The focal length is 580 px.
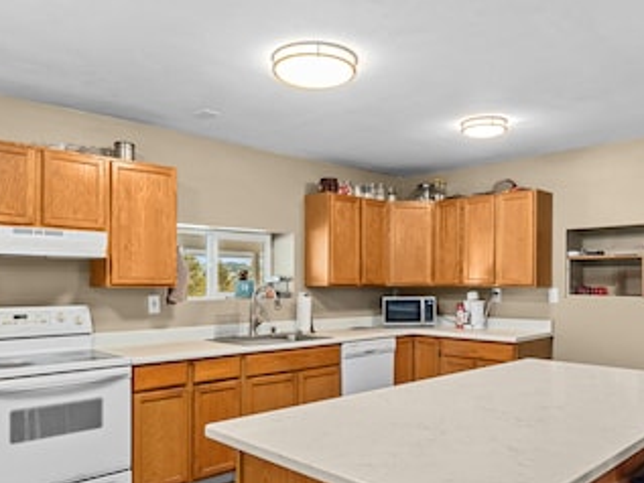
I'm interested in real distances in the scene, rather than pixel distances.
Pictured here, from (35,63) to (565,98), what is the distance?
9.87 ft

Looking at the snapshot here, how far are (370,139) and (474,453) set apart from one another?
353 cm

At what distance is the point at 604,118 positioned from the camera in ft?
13.2

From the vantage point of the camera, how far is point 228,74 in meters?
3.29

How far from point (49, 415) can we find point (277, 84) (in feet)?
7.18

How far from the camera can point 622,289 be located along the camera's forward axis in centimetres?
469

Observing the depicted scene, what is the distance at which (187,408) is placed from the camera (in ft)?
11.8

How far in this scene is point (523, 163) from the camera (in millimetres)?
5209

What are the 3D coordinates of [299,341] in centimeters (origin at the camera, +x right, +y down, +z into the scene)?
(-16, 77, 434)

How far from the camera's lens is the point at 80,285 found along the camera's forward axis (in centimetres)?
385

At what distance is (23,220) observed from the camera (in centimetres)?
335

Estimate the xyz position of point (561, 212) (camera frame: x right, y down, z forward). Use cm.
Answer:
(203, -23, 490)

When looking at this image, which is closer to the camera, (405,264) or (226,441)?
(226,441)

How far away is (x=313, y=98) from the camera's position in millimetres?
3712

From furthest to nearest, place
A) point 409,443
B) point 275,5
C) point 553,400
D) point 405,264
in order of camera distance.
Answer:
point 405,264 → point 275,5 → point 553,400 → point 409,443

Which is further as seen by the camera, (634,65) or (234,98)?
(234,98)

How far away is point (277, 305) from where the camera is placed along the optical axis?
16.3ft

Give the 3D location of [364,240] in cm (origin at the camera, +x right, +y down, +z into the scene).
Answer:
(39, 1, 530)

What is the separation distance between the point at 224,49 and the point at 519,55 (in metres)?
1.47

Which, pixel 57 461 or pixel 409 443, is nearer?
pixel 409 443

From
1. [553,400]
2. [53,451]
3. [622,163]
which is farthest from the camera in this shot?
[622,163]

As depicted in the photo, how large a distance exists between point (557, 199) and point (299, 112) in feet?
7.88

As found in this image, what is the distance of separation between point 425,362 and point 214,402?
2.07 metres
